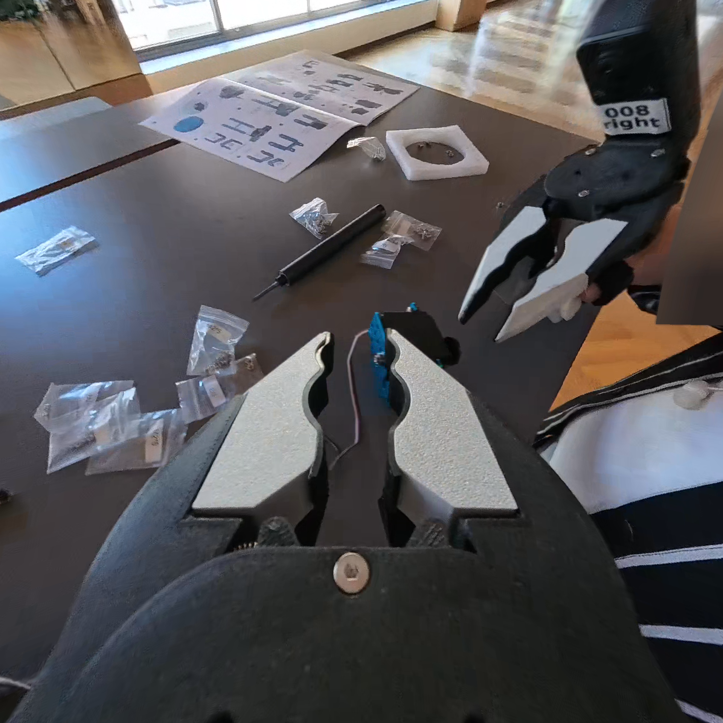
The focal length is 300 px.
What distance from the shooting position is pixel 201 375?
0.802 feet

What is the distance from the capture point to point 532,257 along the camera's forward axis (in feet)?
0.79

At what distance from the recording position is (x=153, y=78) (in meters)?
2.40

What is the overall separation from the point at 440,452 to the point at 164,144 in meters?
0.59

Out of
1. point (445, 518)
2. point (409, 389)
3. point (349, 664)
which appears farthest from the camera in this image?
point (409, 389)

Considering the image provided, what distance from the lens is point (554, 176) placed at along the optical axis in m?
0.23

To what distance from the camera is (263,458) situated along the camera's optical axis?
0.245 ft

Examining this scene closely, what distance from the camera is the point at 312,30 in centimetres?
319.2

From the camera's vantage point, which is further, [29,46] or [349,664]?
[29,46]

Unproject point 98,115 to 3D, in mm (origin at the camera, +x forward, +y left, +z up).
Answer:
(477, 414, 386)

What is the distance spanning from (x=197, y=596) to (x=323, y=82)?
0.78 m

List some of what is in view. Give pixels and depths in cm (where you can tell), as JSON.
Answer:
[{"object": "blue metal bracket", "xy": [378, 341]}, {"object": "dark table", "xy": [164, 242], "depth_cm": 32.8}, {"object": "printed sheet", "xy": [281, 113], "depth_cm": 47.6}, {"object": "black screwdriver", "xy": [328, 246], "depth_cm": 31.5}]

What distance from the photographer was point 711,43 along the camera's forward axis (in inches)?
150.84

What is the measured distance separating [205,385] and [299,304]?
109 millimetres

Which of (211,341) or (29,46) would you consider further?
(29,46)

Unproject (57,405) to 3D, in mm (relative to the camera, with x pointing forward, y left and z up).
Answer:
(226, 227, -33)

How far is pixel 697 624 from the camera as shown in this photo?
0.13 metres

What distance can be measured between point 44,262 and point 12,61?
3520mm
